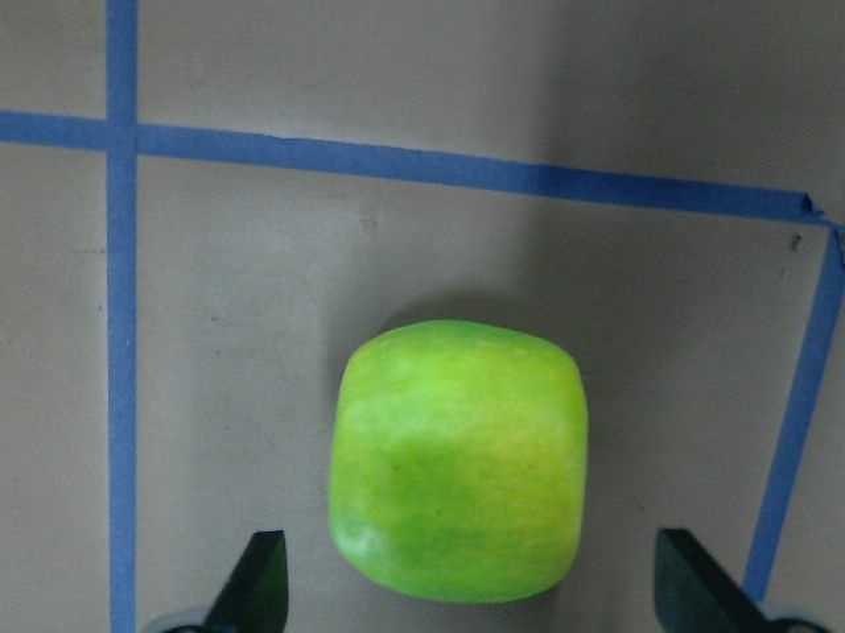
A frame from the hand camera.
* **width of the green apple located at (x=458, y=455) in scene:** 6 cm
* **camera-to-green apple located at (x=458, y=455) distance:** 15 cm
